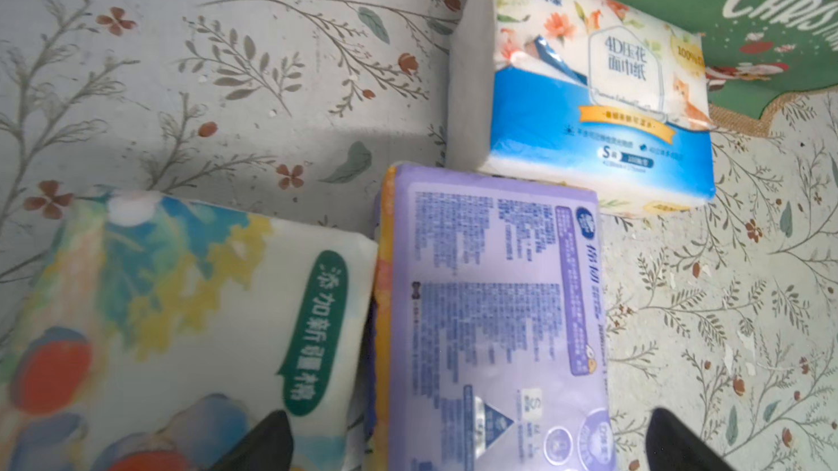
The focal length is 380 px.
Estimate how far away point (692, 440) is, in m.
0.08
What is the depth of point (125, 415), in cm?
9.7
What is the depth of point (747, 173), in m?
0.32
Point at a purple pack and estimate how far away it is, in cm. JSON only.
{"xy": [491, 458], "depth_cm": 12.9}
